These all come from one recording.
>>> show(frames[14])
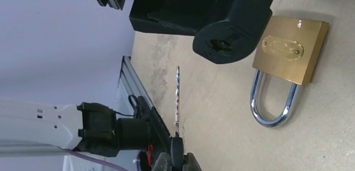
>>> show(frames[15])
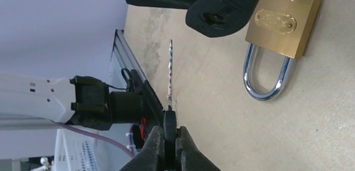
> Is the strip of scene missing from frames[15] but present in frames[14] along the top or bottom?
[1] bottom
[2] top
[2]
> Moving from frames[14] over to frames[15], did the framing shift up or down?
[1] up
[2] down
[2]
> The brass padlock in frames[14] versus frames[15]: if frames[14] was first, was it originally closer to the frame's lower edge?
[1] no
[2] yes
[2]
